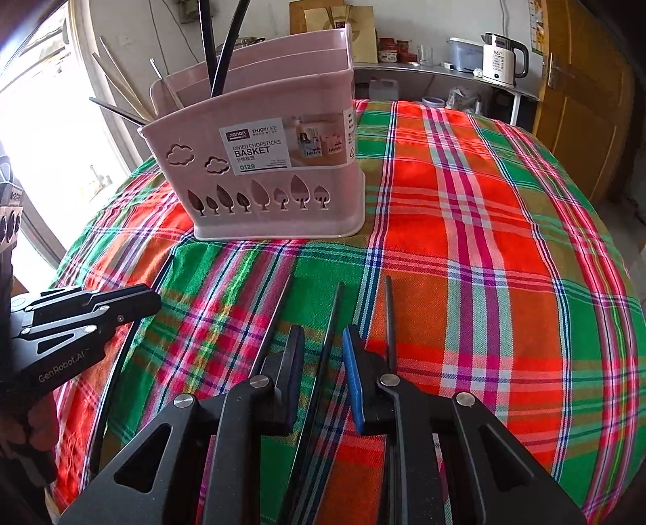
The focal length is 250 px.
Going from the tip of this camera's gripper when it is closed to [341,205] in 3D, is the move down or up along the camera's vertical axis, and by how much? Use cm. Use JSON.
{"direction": "up", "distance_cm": 8.0}

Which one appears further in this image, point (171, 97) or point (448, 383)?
point (171, 97)

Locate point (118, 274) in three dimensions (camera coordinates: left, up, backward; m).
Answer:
(0.200, -0.004, -0.185)

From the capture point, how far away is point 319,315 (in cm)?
13.8

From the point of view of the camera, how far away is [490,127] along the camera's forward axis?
0.288m

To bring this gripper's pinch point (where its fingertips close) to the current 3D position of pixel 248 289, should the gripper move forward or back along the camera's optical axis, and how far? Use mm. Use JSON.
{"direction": "forward", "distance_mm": 25}

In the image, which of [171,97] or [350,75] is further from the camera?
[171,97]

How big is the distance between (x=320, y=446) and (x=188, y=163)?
0.602 feet

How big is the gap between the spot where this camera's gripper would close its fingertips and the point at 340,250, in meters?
0.061

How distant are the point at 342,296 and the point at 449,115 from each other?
0.385 meters

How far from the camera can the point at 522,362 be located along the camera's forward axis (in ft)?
0.318

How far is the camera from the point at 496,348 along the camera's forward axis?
10.6cm

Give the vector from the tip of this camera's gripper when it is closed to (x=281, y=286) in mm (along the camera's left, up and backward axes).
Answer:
(26, 27, -23)

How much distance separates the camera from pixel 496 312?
11.8cm

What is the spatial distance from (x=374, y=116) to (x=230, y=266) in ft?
1.021

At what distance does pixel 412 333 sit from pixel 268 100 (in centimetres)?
14.2

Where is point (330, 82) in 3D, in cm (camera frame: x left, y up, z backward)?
(-0.4, 9.0, -9.4)

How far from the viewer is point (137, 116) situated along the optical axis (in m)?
0.114

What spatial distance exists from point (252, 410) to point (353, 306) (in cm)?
8.6

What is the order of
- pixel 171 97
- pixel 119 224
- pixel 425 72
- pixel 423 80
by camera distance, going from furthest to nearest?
1. pixel 423 80
2. pixel 425 72
3. pixel 119 224
4. pixel 171 97

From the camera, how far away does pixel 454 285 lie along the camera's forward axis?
0.133 metres

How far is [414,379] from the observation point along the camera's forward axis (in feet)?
0.353

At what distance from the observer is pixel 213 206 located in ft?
0.567

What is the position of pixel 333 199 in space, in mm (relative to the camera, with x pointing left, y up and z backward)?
(-8, 46, -155)

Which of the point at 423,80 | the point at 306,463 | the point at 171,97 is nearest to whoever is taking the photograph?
the point at 306,463

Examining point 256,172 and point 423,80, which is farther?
point 423,80

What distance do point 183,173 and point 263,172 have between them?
61 millimetres
